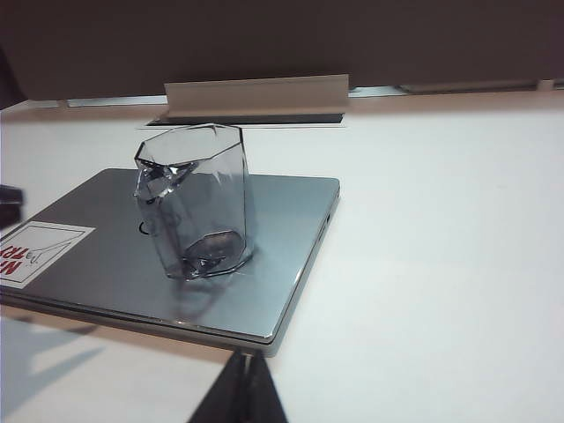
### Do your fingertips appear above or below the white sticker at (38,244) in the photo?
below

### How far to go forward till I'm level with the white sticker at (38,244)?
0.252 meters

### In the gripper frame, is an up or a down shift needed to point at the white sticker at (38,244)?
down

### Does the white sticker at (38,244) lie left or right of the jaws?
left

